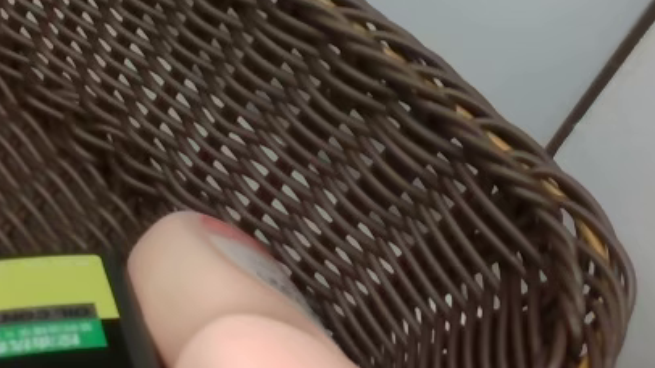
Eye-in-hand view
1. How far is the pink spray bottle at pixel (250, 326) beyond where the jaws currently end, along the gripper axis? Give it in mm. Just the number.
60
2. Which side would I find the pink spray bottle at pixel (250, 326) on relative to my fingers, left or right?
left
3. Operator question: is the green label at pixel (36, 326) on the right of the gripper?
No.
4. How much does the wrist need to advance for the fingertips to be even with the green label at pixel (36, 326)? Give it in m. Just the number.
0.073
